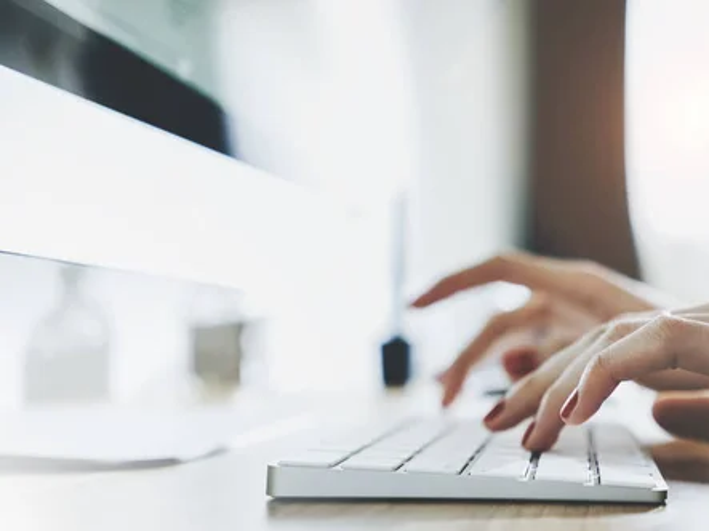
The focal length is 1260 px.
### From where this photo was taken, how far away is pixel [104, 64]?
approximately 41.2 centimeters

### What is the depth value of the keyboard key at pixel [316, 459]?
approximately 36.0 centimeters

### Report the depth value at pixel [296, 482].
approximately 35.1 centimeters

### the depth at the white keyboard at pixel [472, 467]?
approximately 36.5 centimeters

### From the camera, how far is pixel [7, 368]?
approximately 51.2 centimeters

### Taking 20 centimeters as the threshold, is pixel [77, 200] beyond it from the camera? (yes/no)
yes

